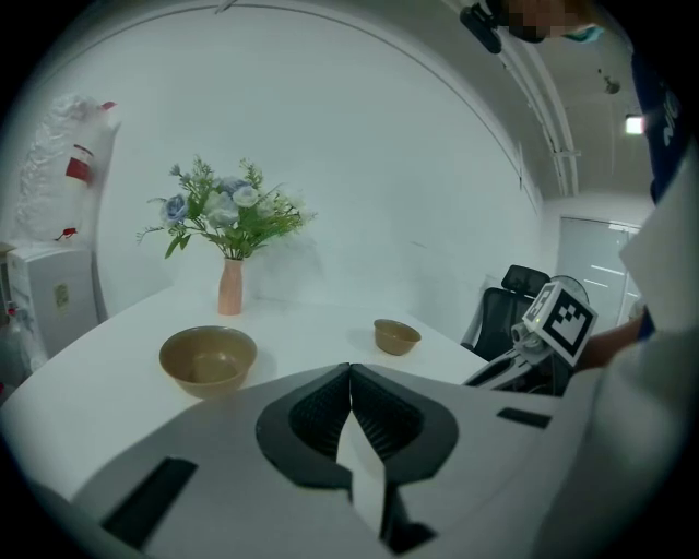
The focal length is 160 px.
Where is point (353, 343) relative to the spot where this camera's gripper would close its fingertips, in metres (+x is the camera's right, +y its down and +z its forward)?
(0.002, 0.091, 0.255)

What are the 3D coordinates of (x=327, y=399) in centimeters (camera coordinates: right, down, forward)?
(-1.2, 6.4, 7.7)

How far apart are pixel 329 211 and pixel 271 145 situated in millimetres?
282

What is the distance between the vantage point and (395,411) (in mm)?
62

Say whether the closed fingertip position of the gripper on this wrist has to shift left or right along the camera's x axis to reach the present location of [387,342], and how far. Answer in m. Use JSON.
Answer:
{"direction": "right", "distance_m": 0.073}

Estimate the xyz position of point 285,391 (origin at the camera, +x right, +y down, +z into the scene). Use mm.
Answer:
(-32, 56, 71)

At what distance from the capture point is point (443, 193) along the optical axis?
0.663m

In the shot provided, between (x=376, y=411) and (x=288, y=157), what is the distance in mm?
604

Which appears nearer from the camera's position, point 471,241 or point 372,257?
point 372,257

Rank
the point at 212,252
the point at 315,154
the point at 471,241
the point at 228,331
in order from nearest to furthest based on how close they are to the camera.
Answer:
1. the point at 228,331
2. the point at 212,252
3. the point at 315,154
4. the point at 471,241

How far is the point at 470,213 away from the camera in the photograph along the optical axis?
760 millimetres

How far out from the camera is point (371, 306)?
0.638 metres

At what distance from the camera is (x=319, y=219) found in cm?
50.1

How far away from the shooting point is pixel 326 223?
1.676 ft

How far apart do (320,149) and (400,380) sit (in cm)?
61.9

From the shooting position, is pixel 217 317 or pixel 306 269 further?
pixel 306 269

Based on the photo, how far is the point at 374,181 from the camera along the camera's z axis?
53.5 cm

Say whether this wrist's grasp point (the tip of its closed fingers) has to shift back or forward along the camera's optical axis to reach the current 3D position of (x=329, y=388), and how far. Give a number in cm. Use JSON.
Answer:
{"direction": "back", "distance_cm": 2.9}

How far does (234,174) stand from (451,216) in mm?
906

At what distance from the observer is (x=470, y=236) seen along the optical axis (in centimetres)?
79.0

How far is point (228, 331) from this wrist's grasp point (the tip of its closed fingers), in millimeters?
204

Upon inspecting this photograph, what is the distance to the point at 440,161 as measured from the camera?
2.042 feet

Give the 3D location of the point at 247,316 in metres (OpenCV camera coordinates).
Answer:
(-0.243, 0.085, 0.354)

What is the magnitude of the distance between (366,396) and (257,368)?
207 mm

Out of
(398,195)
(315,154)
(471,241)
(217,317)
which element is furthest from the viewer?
(471,241)

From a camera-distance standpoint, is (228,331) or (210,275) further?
(210,275)

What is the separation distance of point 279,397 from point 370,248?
560 millimetres
